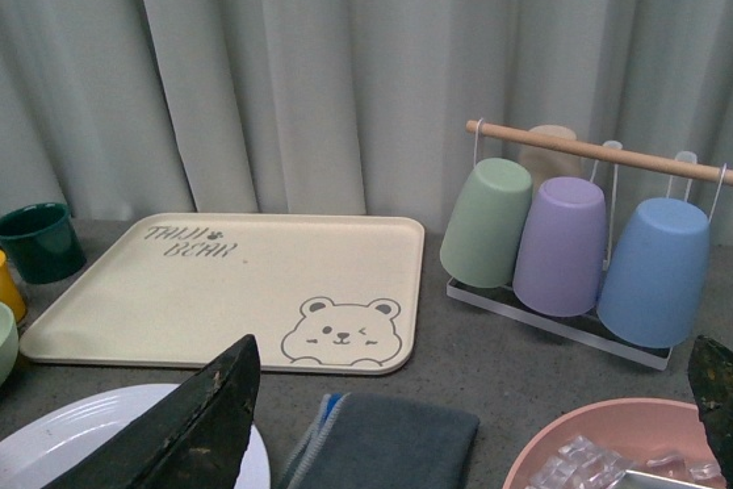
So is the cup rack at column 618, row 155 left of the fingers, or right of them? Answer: Right
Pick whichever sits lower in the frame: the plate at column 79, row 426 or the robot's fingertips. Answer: The plate at column 79, row 426
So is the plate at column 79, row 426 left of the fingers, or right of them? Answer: Left
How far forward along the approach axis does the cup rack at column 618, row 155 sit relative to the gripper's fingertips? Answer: 37.1 cm
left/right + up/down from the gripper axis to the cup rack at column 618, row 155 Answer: Right 17.0 cm, then down 10.9 cm
